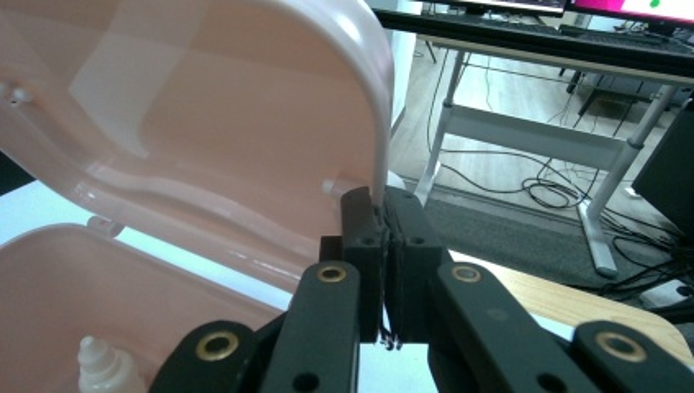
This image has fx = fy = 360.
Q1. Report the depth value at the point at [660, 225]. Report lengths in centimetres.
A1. The point at [660, 225] sits about 161.1 cm away.

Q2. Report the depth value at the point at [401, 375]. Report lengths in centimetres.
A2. The point at [401, 375] sits about 29.5 cm away.

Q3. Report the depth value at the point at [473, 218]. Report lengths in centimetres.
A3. The point at [473, 218] sits about 153.3 cm away.

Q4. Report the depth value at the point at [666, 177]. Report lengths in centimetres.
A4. The point at [666, 177] sits about 148.3 cm away.

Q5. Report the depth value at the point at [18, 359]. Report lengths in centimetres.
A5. The point at [18, 359] sits about 23.3 cm away.

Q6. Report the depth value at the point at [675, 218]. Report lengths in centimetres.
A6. The point at [675, 218] sits about 143.6 cm away.

